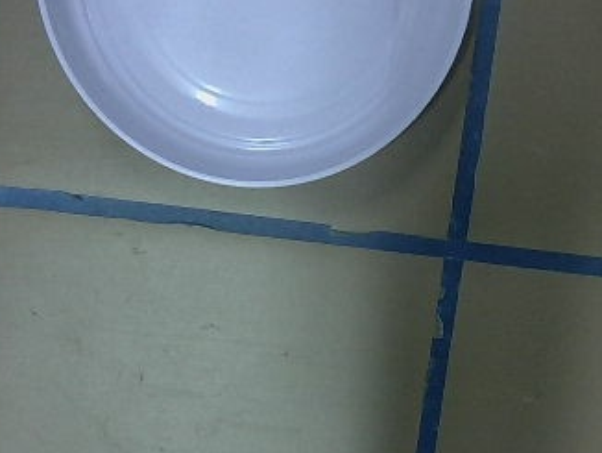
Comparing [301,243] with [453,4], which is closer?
[453,4]

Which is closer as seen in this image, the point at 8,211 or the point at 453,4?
the point at 453,4

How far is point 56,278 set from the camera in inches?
17.71

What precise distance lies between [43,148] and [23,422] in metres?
0.14

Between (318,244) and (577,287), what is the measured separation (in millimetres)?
135

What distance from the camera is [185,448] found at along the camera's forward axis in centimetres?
45.6

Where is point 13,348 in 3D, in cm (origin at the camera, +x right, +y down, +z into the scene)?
(-14.9, 6.4, 45.6)

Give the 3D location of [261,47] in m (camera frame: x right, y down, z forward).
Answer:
(-0.019, -0.087, 0.424)

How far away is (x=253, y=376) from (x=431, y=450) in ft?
0.34

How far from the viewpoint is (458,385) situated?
443 millimetres

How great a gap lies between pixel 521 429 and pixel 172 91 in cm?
25.0

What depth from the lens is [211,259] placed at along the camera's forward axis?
0.44 meters

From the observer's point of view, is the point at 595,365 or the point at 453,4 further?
the point at 595,365

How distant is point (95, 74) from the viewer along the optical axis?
1.370 feet

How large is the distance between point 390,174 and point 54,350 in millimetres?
197

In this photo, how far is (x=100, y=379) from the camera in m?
0.46

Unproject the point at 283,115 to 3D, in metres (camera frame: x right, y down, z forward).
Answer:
(-0.008, -0.054, 0.427)

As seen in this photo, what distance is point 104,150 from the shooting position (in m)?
0.44

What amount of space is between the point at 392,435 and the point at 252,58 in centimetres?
20.7

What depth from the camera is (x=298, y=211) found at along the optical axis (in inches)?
17.22

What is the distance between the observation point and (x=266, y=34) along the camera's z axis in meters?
0.42
